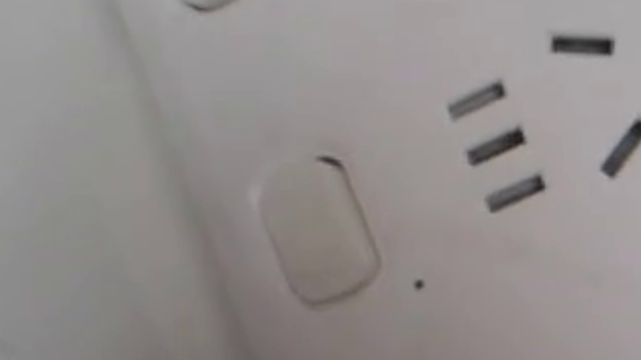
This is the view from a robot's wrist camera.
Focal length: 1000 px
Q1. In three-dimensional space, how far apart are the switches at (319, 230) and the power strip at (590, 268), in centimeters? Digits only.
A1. 3.7

